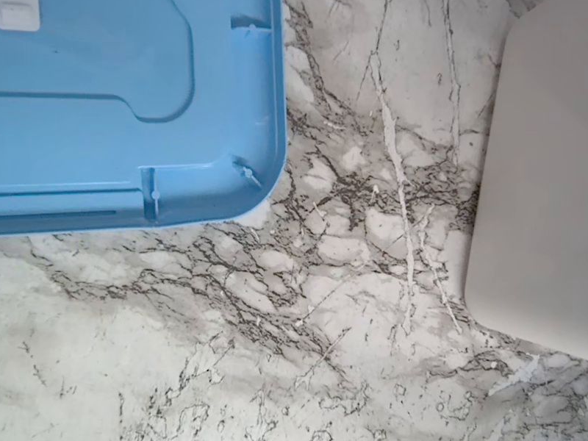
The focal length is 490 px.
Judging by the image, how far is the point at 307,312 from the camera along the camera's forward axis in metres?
0.277

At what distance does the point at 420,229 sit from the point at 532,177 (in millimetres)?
65

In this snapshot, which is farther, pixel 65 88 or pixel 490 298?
pixel 490 298

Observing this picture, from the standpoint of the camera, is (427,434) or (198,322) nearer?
(198,322)

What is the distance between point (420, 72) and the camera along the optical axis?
0.312 m

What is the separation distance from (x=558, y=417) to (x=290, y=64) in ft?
0.949

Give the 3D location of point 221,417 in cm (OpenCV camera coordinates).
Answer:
(-3.9, 9.9, 25.6)

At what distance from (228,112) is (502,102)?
0.174m

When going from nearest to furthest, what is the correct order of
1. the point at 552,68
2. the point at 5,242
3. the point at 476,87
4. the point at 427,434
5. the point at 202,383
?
the point at 5,242 → the point at 202,383 → the point at 552,68 → the point at 427,434 → the point at 476,87

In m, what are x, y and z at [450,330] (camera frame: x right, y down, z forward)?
(0.098, 0.066, 0.316)

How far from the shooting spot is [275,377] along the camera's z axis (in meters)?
0.268

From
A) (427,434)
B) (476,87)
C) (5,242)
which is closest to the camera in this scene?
(5,242)

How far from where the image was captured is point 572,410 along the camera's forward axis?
354 millimetres

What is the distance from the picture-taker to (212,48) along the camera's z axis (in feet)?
0.835

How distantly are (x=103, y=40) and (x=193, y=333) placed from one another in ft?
0.464

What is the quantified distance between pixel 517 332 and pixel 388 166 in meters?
0.114

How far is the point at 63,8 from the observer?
228mm

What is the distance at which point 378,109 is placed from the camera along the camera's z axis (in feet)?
0.984

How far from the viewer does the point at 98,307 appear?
0.767 feet

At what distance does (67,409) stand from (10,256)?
0.073 meters

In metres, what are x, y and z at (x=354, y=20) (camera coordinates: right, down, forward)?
(0.034, -0.106, 0.295)

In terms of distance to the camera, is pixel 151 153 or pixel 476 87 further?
pixel 476 87

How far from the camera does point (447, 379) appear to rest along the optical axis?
31.3 centimetres
